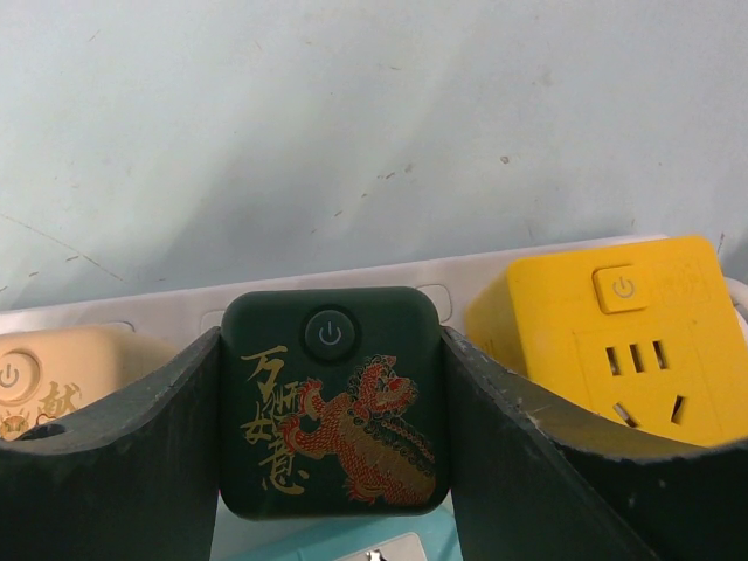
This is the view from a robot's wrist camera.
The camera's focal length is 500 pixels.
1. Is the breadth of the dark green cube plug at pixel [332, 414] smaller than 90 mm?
yep
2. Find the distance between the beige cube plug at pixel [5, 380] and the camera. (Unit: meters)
Its depth is about 0.133 m.
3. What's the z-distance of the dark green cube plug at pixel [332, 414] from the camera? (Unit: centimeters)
Close to 11.9 cm.
